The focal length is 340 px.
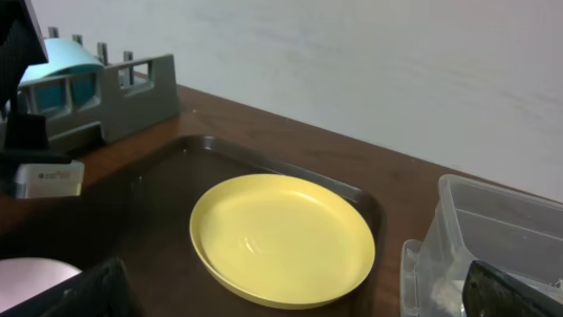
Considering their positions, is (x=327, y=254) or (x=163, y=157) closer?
(x=327, y=254)

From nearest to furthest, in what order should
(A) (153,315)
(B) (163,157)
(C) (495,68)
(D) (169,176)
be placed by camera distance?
(A) (153,315) < (D) (169,176) < (B) (163,157) < (C) (495,68)

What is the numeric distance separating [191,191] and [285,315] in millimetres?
187

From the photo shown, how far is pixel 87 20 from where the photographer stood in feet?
2.365

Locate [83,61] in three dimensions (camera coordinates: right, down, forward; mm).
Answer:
(-226, -111, 396)

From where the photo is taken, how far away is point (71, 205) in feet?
1.136

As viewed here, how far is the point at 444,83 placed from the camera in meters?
0.529

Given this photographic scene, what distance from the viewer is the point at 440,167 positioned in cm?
57.4

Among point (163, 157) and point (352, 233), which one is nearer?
point (352, 233)

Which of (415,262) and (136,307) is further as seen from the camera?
(415,262)

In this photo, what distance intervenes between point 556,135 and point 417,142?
199mm

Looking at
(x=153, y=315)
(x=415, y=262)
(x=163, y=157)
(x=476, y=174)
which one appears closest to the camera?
(x=153, y=315)

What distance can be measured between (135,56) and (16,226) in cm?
48.6

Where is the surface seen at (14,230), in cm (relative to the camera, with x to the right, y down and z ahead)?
(-23.9, 6.5, 30.8)

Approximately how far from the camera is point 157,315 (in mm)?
259

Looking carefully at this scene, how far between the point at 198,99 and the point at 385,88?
1.120ft

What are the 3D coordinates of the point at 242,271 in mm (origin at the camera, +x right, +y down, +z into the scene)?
(-35, 102, 306)

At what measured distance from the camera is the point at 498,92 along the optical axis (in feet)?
1.664

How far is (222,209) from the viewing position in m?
0.369

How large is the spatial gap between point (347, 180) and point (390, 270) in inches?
6.50

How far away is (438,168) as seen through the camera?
0.569m

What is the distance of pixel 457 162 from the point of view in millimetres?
569

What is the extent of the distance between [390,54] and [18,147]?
49.4 centimetres
